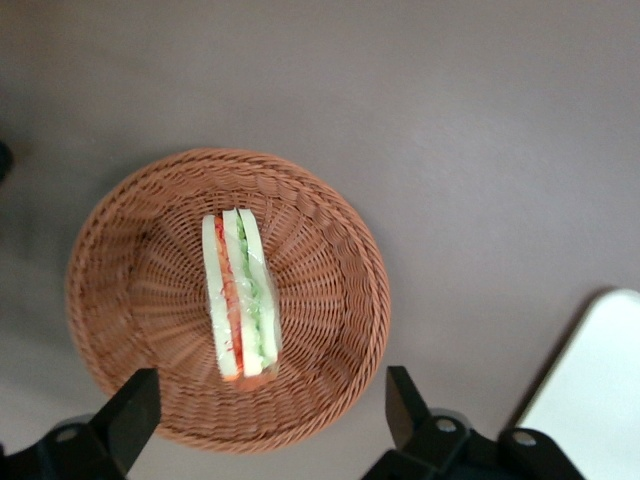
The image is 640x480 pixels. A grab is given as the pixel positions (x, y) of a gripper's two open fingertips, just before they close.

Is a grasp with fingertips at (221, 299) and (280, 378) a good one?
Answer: No

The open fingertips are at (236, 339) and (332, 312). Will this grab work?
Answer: No

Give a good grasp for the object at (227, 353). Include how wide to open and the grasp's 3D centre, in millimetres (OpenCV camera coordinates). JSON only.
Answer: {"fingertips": [[200, 324], [289, 318]], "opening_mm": 70, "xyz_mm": [-61, 60, 305]}

